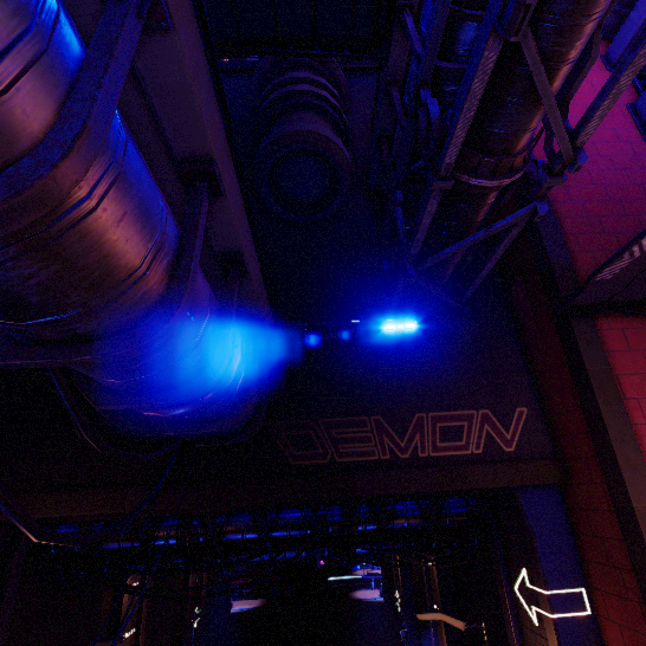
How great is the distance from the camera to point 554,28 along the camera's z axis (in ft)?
14.8

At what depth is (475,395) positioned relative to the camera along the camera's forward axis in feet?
30.5

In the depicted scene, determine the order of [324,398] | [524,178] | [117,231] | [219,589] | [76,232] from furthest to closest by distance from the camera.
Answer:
1. [219,589]
2. [324,398]
3. [524,178]
4. [117,231]
5. [76,232]

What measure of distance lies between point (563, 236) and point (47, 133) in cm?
1008

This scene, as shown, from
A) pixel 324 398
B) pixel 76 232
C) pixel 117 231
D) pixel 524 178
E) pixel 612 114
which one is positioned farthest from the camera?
pixel 612 114

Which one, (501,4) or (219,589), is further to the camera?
(219,589)

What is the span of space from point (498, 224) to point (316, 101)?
21.6ft

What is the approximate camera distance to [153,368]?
394 cm

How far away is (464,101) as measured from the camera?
513 centimetres

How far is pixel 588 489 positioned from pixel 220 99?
9.75 meters

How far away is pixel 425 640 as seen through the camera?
2013 centimetres

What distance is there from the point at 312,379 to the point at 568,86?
743 centimetres

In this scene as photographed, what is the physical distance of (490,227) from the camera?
7312 millimetres

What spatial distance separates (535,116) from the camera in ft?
18.2

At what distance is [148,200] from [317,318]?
7677 mm

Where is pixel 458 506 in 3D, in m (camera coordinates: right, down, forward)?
(4.28, 5.81, 11.62)

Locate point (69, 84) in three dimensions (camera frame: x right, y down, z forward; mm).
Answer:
(-1271, -1193, 1979)

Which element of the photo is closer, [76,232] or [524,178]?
[76,232]

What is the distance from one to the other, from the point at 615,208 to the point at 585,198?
762 mm

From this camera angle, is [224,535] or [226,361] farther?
[224,535]

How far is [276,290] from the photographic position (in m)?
10.9

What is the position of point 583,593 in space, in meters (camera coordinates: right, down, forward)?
(5.51, 5.71, 7.64)

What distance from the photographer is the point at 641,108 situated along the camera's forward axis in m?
10.6
